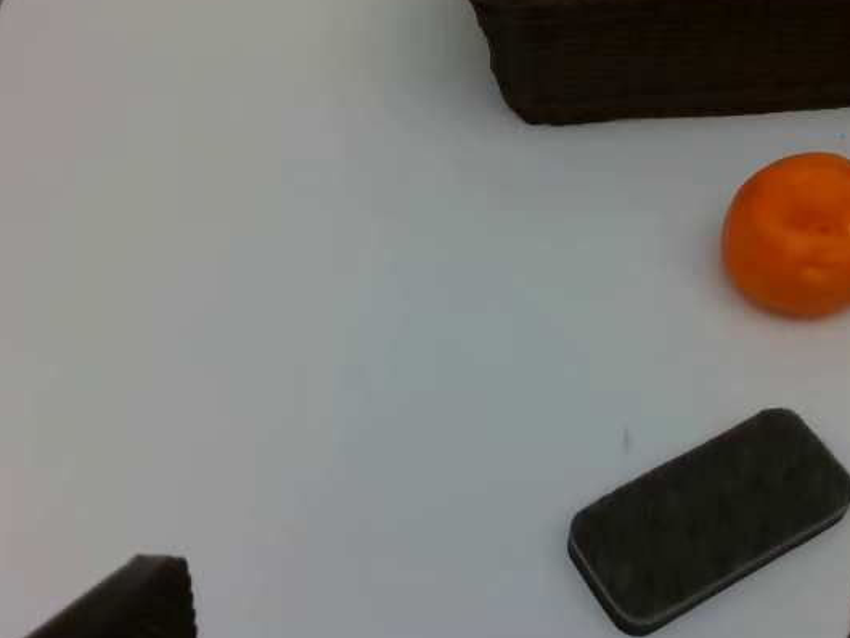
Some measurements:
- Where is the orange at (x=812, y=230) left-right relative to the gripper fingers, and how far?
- Right 13.5 centimeters
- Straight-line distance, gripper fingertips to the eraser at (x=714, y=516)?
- Approximately 27.0 centimeters
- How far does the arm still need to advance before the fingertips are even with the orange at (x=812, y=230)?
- Approximately 30.4 centimeters
